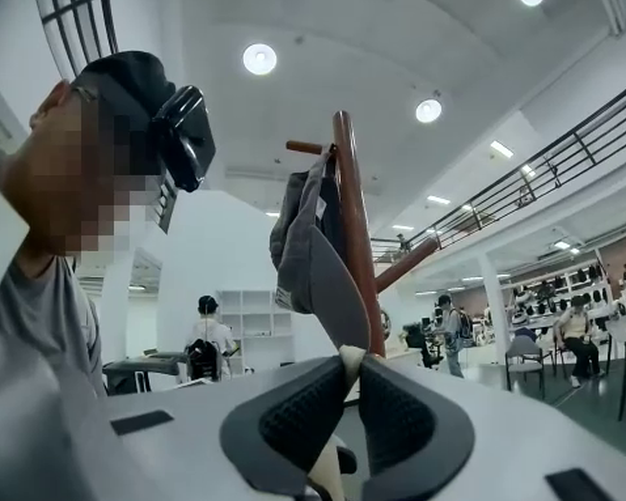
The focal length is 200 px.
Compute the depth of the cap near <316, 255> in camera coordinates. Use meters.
about 0.18 metres
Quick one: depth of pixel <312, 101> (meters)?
about 3.41 metres
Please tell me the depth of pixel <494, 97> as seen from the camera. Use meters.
about 2.26 metres
